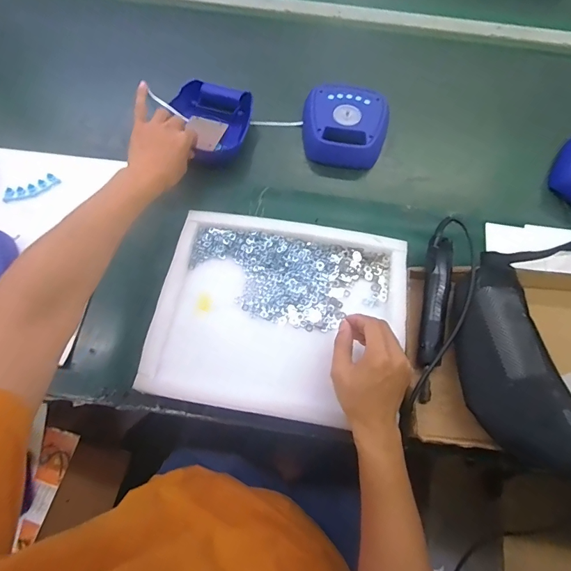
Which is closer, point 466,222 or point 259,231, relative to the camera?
point 259,231

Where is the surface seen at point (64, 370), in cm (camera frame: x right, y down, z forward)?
(-31.4, 12.0, 55.0)

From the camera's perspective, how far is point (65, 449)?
2.858 ft

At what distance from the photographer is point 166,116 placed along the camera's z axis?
0.618 meters

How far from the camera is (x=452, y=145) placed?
0.783 meters

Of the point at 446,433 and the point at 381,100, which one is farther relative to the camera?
the point at 381,100

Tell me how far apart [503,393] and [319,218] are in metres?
0.380

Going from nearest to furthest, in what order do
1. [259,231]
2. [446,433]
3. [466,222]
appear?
[446,433] → [259,231] → [466,222]

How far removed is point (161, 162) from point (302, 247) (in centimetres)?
24.4

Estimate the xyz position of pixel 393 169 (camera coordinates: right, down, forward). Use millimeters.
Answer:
(206, -220, 735)

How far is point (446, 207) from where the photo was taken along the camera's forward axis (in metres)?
0.694

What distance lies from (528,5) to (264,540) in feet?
4.444

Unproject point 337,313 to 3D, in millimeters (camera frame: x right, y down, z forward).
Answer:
(78, 42, 582)

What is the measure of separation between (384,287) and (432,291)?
0.230 ft

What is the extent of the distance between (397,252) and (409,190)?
17.6 centimetres

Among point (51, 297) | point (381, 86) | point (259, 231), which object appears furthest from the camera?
point (381, 86)

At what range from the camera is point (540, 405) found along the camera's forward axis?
51.1 centimetres

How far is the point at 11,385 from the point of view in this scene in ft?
1.127

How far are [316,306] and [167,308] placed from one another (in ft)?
0.721

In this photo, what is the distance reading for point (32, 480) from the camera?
840mm

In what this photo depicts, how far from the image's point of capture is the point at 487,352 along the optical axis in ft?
1.827

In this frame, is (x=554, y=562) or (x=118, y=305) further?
(x=554, y=562)

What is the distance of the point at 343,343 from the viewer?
49.7cm
